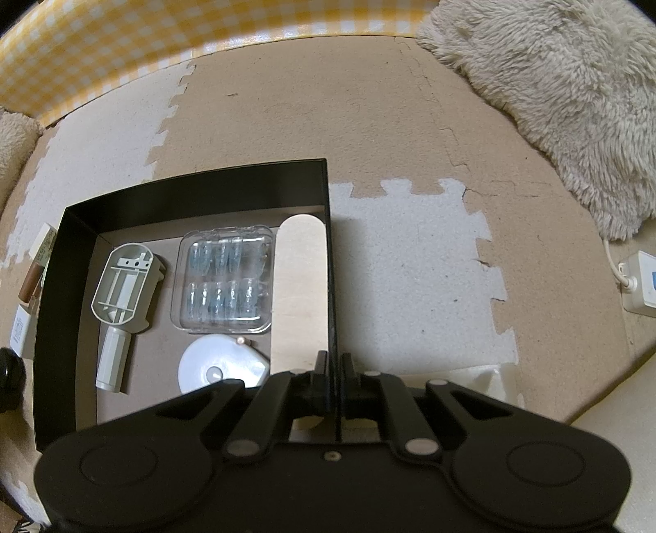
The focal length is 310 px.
Measured from the camera, pixel column 328, row 142 is 24.7 centimetres away.
Measured from the camera, pixel column 523, row 57 is 18.2 centimetres away.
Measured from the camera, the white round tape measure at pixel column 222, row 367 is 16.8 centimetres away.
Measured from the camera, the wooden stick at pixel column 299, row 287 is 18.6 centimetres away.
Measured from the camera, the black box at pixel column 197, row 193 is 17.3 centimetres away.
Measured from the camera, pixel column 445, row 109 is 26.2 centimetres away.
